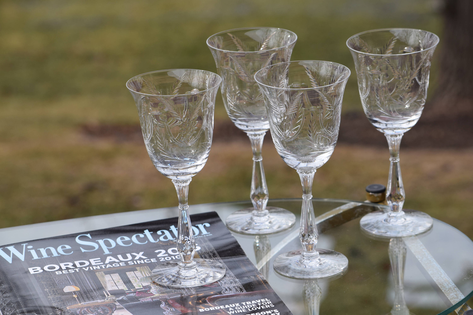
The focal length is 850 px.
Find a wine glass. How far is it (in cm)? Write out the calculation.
Position in the image: (179, 154)
Endpoints: (173, 69), (188, 286)
Size in the image = √((188 - 173)² + (286 - 69)²) = 218 px
True size ≈ 19.8 cm
Distance = focal length × true size / size in the image = 850 × 19.8 / 218 = 77.2 cm
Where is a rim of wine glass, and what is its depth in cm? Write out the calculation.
Position in the image: (303, 88)
Endpoints: (254, 79), (351, 73)
Size in the image = √((351 - 254)² + (79 - 73)²) = 97 px
True size ≈ 8.7 cm
Distance = focal length × true size / size in the image = 850 × 8.7 / 97 = 76.2 cm
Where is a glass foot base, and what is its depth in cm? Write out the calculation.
Position in the image: (188, 274)
Endpoints: (151, 276), (224, 270)
Size in the image = √((224 - 151)² + (276 - 270)²) = 73 px
True size ≈ 7.1 cm
Distance = focal length × true size / size in the image = 850 × 7.1 / 73 = 82.7 cm
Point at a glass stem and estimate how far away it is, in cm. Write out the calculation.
Position in the image: (308, 221)
Endpoints: (306, 172), (310, 264)
Size in the image = √((310 - 306)² + (264 - 172)²) = 92 px
True size ≈ 8.9 cm
Distance = focal length × true size / size in the image = 850 × 8.9 / 92 = 82.2 cm
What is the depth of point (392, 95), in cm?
85.5
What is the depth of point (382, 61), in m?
0.840
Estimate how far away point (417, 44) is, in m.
0.879
